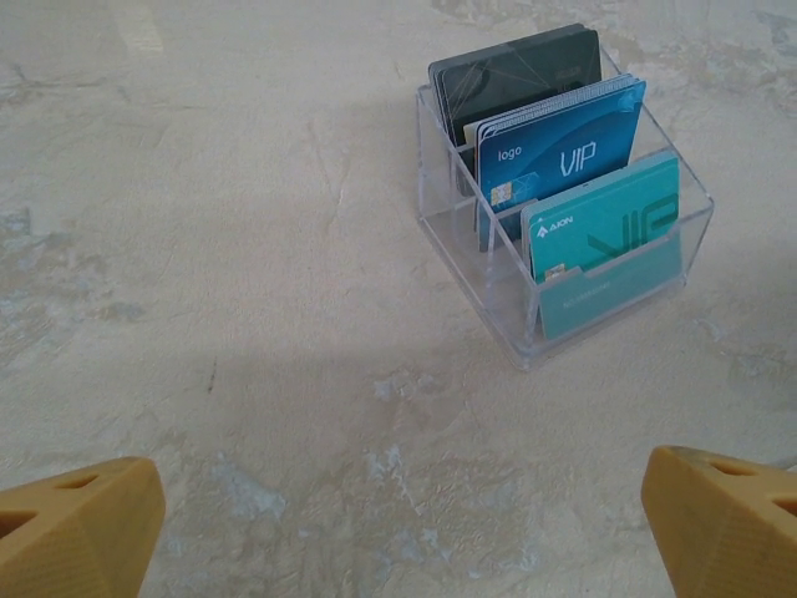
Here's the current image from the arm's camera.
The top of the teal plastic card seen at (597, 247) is 5.3 cm above the table.
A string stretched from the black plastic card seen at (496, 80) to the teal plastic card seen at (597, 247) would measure 8.5 cm.
